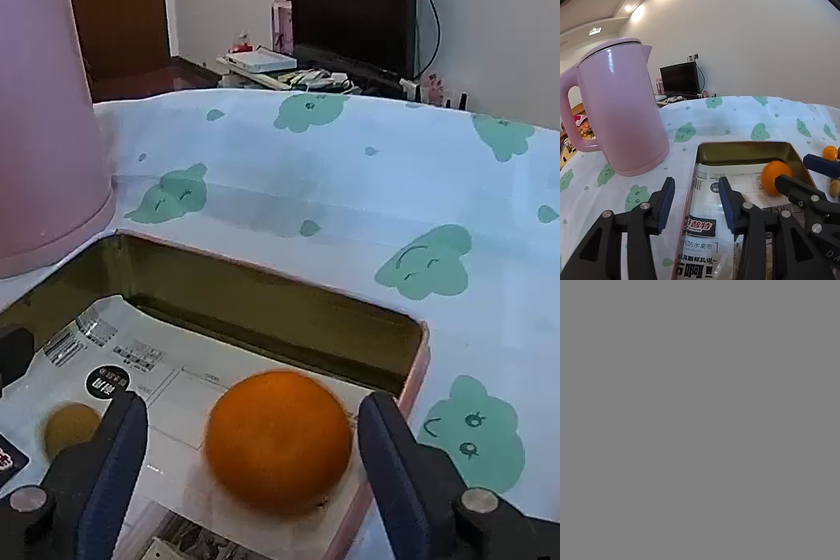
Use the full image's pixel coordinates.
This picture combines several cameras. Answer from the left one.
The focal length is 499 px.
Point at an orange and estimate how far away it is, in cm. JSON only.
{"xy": [280, 441], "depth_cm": 13.8}
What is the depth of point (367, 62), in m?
1.689
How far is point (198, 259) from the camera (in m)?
0.206
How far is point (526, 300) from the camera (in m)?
0.235
